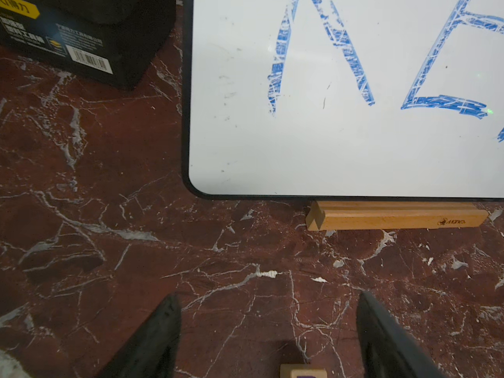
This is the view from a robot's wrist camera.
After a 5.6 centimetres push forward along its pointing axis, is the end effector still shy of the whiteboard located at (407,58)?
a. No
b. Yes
b. Yes
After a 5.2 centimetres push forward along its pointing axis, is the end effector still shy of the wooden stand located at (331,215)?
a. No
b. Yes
b. Yes
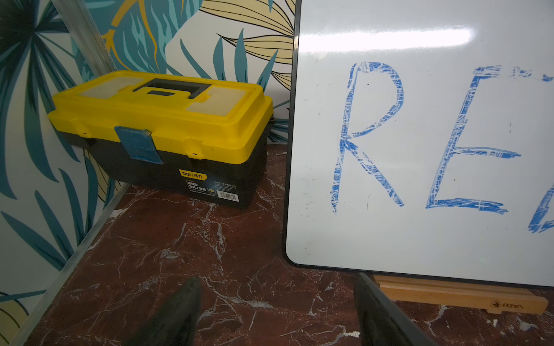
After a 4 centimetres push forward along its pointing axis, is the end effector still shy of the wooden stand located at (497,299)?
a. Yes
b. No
a. Yes
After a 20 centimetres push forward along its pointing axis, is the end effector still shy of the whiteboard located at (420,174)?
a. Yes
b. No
b. No
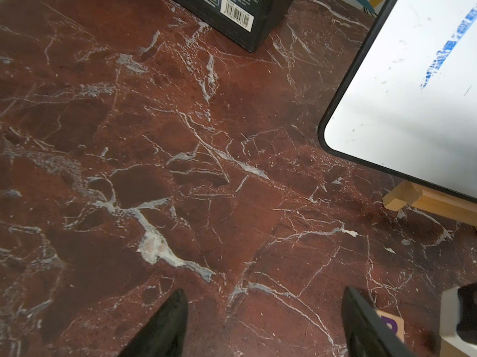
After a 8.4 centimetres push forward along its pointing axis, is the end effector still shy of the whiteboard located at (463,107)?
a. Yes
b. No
a. Yes
